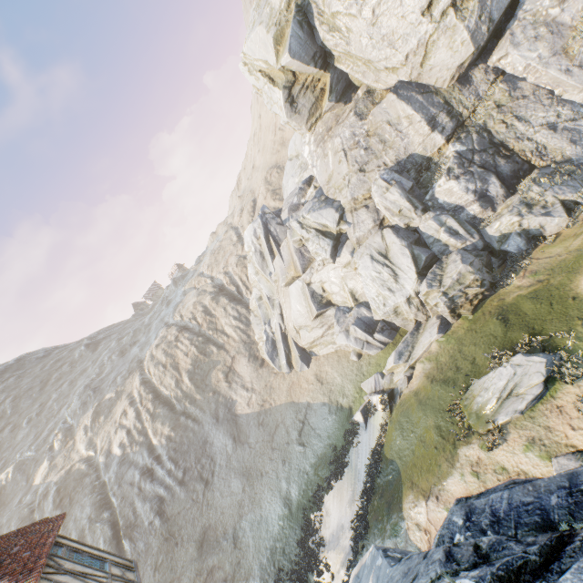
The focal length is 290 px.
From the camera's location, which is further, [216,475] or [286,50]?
[216,475]

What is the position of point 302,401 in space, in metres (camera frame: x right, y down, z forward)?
(0.96, 9.29, 24.67)

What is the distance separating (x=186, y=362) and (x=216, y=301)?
9.23 metres

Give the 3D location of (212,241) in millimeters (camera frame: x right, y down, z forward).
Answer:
(-19125, -12050, 70750)

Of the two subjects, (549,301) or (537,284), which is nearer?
(549,301)

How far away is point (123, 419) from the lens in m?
39.7

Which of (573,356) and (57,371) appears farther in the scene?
(57,371)

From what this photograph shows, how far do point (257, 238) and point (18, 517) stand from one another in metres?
46.8

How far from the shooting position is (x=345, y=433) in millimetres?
19203

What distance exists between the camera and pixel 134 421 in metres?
37.6

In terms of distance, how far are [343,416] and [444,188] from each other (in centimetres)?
1635

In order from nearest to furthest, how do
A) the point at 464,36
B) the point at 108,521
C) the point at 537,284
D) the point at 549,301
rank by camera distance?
the point at 549,301, the point at 537,284, the point at 464,36, the point at 108,521

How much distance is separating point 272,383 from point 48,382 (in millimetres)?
77821

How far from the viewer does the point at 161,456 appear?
3089 cm

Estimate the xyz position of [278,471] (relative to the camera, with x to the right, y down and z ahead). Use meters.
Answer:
(-1.01, 13.80, 22.36)

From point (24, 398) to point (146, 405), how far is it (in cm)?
5870

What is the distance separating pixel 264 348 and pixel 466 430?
71.5 feet

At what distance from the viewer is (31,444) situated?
5234 centimetres

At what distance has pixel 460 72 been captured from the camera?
55.8 ft

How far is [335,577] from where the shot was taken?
14.7m

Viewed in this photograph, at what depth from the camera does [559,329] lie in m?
11.1

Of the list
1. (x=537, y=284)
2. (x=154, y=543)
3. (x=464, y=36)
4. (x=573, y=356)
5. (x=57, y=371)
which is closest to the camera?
(x=573, y=356)

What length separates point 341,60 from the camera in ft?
67.7
